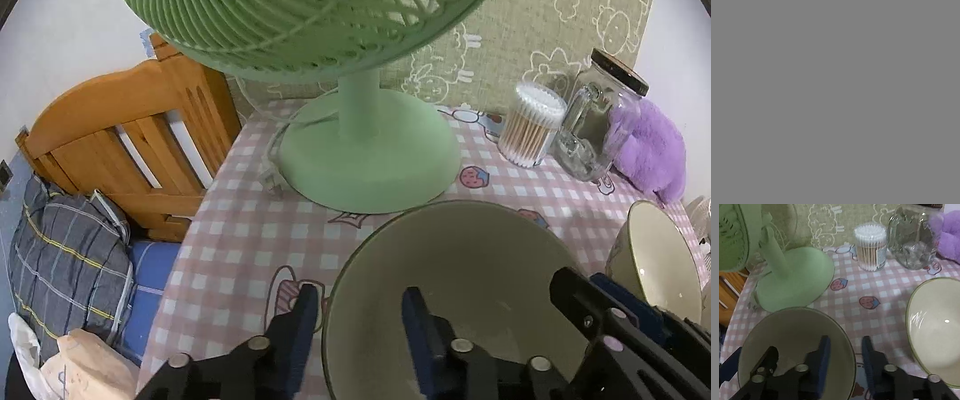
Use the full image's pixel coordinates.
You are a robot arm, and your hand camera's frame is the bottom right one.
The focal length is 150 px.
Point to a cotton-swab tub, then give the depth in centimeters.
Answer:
(871,248), 22.2 centimeters

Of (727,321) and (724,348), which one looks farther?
(727,321)

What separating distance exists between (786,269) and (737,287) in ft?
0.869

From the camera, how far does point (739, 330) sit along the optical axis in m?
0.236

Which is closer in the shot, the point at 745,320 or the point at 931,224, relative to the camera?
the point at 931,224

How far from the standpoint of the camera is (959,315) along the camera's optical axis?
14.1cm

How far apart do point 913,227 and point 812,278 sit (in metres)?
0.191

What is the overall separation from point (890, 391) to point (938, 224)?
0.243m

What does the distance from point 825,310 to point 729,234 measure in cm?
17.4

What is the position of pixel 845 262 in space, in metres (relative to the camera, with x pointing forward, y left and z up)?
(0.289, -0.013, 0.080)

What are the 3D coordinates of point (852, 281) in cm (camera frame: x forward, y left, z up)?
(25.6, -2.3, 3.7)

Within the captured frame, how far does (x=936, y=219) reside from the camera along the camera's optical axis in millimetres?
164

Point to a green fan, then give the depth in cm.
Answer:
(794,279), 25.5 cm

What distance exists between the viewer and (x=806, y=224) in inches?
11.33

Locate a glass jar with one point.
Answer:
(915, 236)

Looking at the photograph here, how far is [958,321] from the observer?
14.4cm

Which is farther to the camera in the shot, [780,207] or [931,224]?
[780,207]

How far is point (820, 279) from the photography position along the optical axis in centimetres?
25.3

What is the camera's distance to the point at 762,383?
62mm

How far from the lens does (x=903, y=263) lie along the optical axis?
25.3cm
